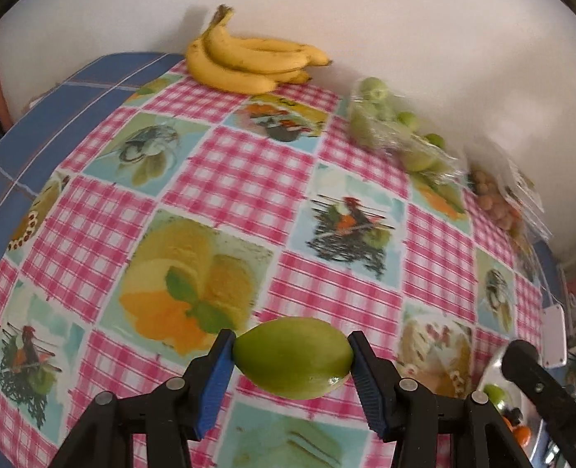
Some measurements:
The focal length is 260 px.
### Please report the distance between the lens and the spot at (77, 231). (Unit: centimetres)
18.0 centimetres

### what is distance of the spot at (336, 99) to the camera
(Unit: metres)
0.380 metres

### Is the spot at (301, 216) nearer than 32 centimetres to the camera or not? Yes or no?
Yes

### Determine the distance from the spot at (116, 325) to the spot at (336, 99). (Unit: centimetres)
42.7 centimetres

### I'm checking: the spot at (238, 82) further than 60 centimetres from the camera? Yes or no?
No

